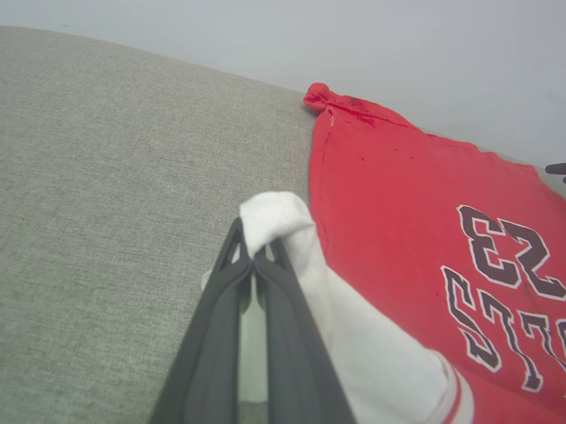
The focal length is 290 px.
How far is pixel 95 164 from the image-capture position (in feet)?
0.626

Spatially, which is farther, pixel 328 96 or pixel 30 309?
pixel 328 96

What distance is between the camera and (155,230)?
173 millimetres

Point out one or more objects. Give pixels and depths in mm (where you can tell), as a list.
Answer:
- sleeve (304, 277)
- pale wall (304, 41): 491 mm

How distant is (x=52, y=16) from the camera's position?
45.5 cm

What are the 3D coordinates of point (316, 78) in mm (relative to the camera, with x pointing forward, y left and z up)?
(538, -63, 252)

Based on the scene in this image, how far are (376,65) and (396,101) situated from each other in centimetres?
8.8

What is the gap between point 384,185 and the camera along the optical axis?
269mm

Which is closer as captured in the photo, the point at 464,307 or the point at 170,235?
the point at 170,235

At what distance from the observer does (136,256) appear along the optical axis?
16.0 cm

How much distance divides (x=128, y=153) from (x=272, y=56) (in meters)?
0.397

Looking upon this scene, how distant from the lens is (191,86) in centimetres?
30.1

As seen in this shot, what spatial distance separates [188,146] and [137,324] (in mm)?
141

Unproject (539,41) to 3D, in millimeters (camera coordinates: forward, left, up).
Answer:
(485, -443, 294)

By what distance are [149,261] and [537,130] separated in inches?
31.09

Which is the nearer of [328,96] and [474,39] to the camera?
[328,96]

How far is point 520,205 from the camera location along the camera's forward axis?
0.326 meters

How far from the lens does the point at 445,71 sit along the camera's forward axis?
52.6 centimetres
